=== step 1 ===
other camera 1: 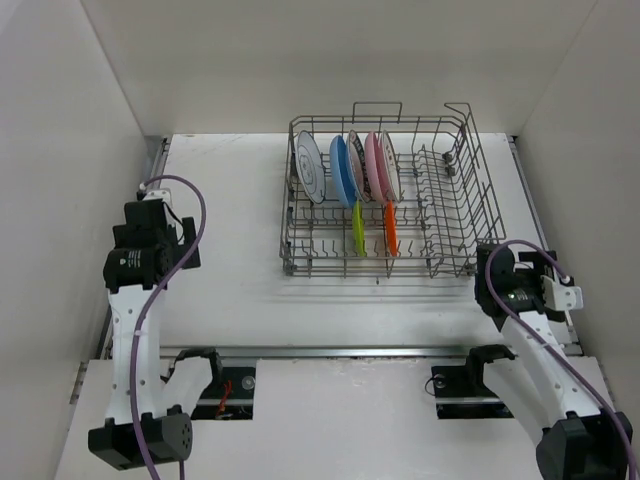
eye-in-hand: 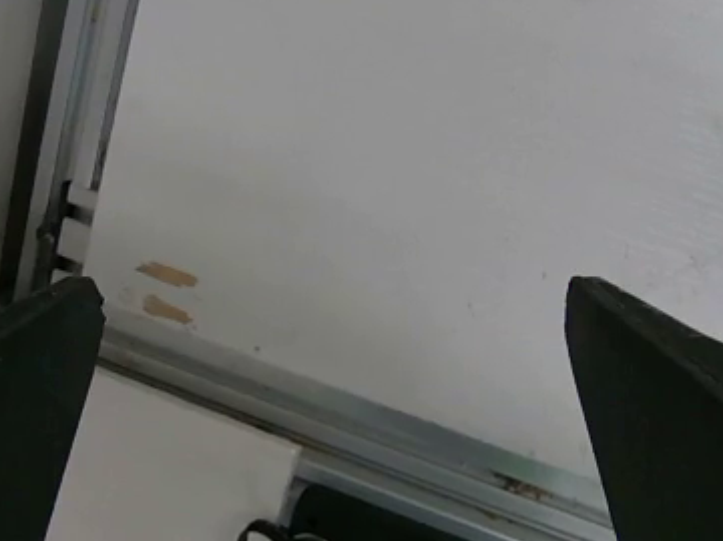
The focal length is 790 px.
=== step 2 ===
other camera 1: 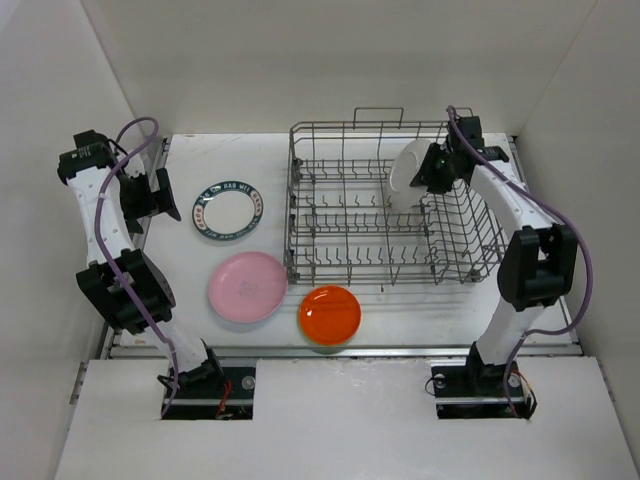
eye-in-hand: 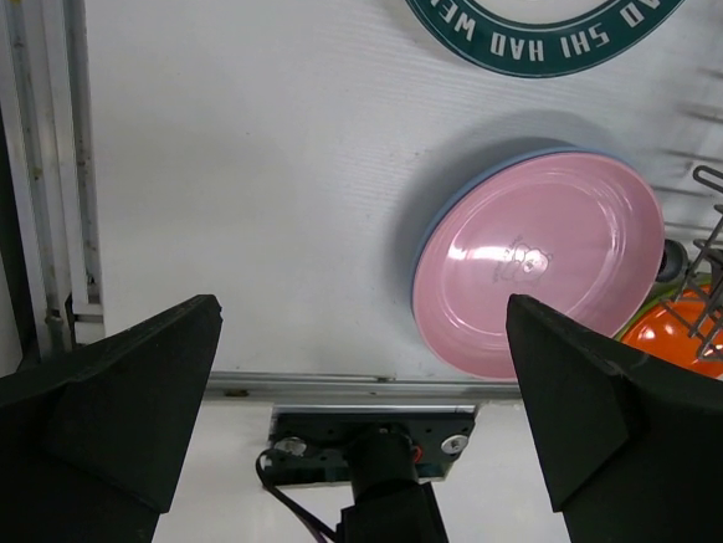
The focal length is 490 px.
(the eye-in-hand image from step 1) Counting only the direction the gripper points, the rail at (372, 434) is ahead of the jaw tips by 0.070 m.
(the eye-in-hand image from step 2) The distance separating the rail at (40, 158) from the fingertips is 0.278 m.
